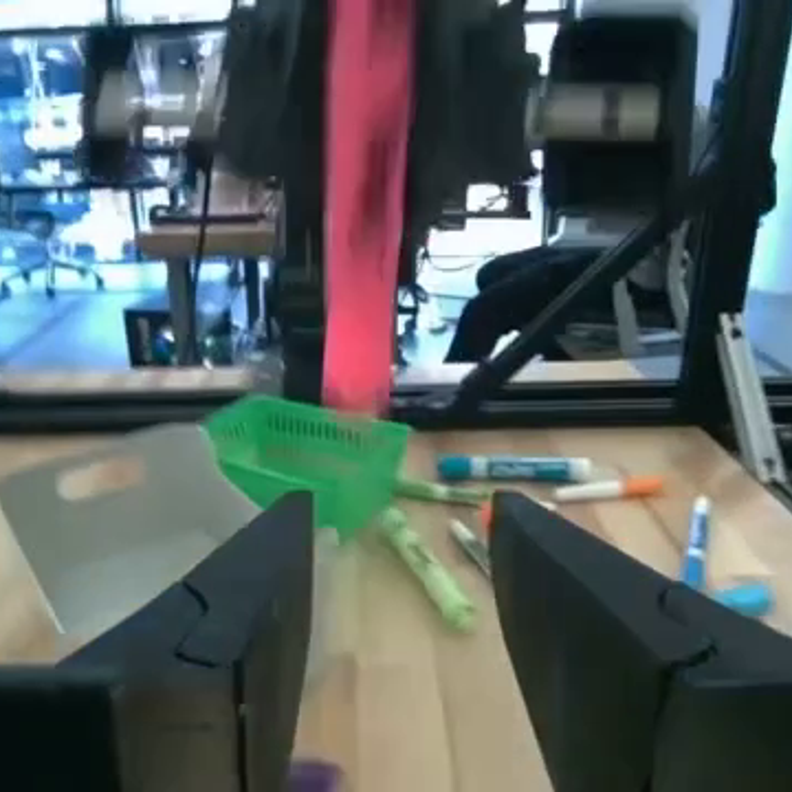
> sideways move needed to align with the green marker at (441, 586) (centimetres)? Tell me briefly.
4.8 cm to the right, approximately.
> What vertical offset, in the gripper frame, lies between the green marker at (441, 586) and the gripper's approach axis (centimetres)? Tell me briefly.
Approximately 19.0 cm down.
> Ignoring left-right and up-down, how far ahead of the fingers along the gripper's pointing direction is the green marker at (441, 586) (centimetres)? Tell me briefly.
26.3 cm along the approach axis.
